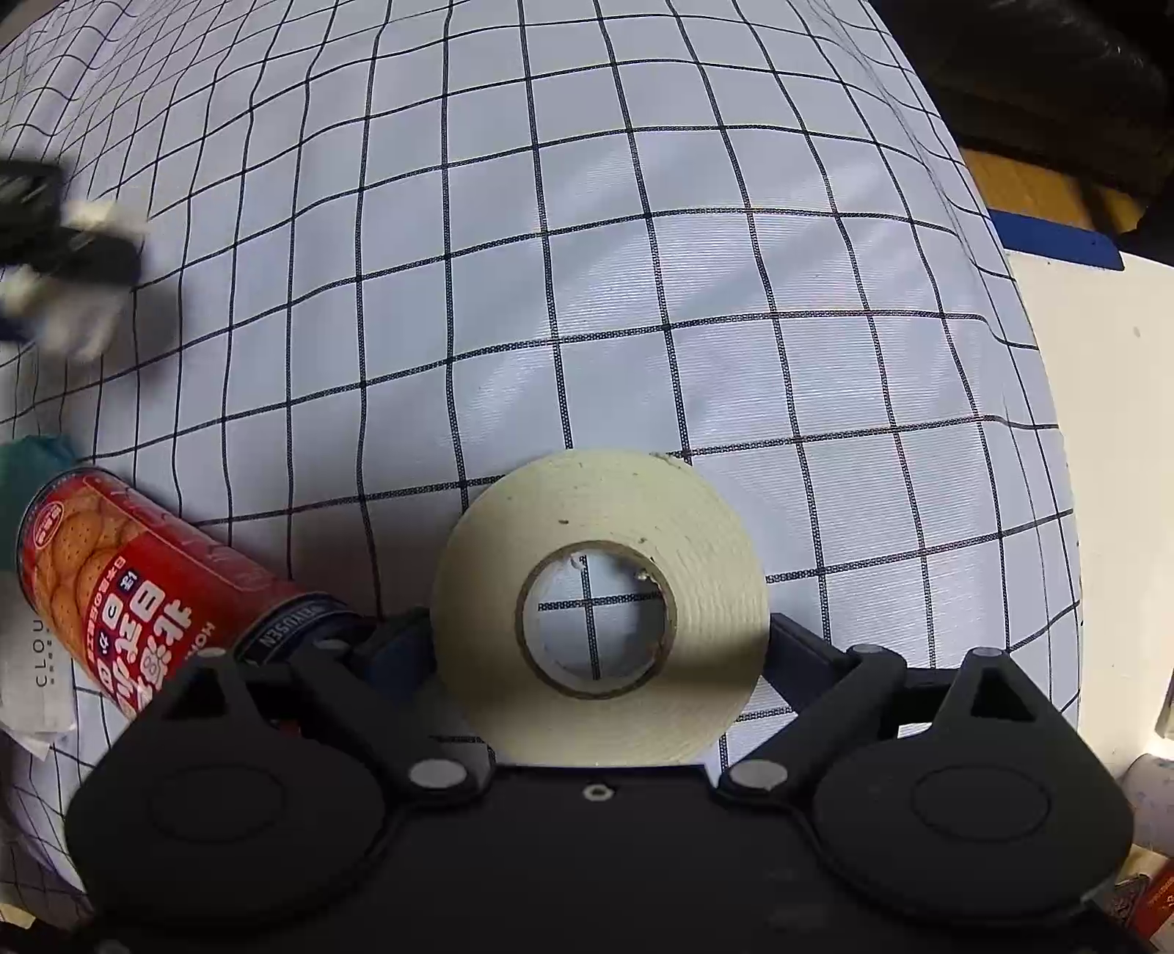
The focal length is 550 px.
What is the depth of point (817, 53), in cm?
18.4
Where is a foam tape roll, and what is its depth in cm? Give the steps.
Position in the image: (642, 508)
Edge pixels: (431, 608), (767, 608)
Apparent size = 767 − 431 = 336 px
Physical size ≈ 7.9 cm
Depth = focal length × physical size ÷ apparent size = 550 × 7.9 ÷ 336 = 12.9 cm
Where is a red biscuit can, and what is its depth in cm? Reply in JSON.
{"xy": [140, 561], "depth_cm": 11.8}
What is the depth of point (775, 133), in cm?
17.2
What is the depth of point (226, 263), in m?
0.18
